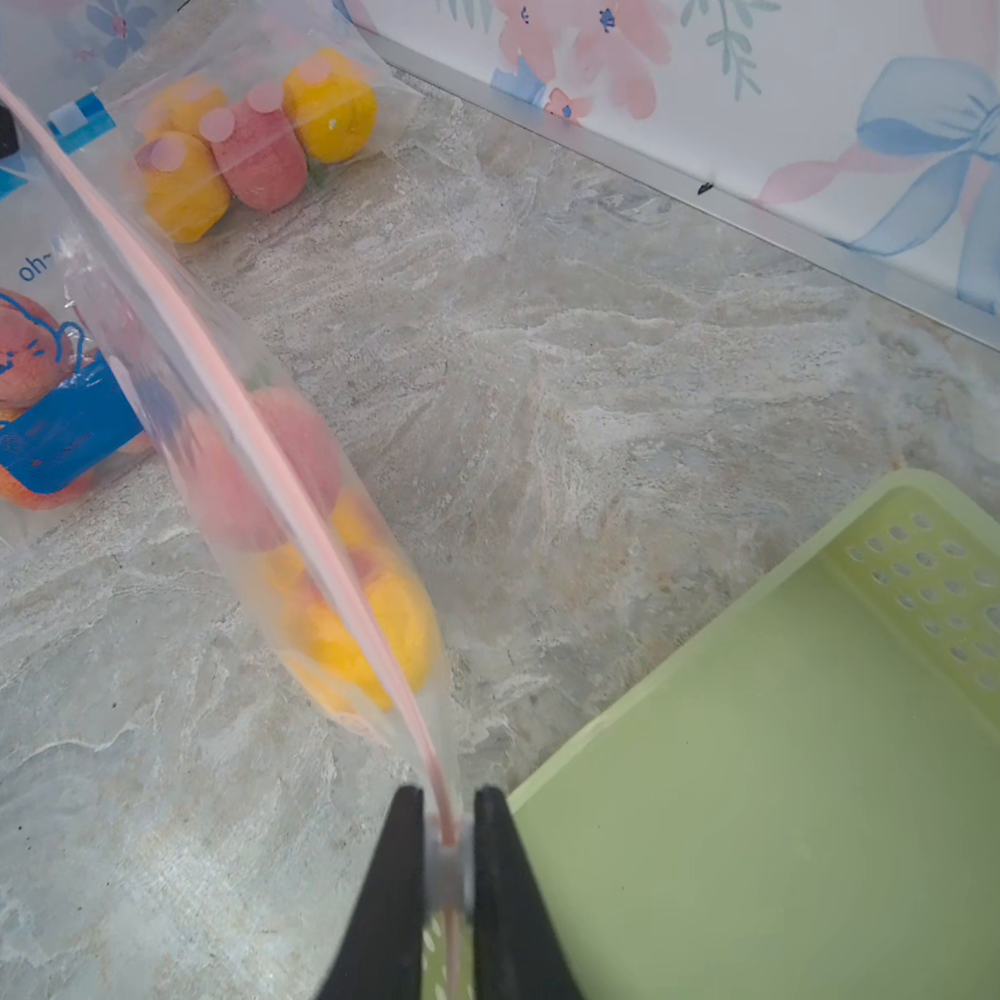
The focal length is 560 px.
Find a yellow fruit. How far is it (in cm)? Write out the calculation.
Position in the image: (332, 106)
Edge pixels: (294, 125), (369, 85)
Size in pixels = sqrt((369 - 294)^2 + (125 - 85)^2) = 85 px
Actual size: about 6.0 cm
Distance = focal length * actual size / size in pixels = 560 * 6.0 / 85 = 39.5 cm
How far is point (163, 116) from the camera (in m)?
0.394
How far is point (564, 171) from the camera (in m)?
0.422
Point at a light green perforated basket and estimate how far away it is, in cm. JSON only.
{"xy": [849, 814], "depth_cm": 27.7}
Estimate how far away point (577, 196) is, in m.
0.413
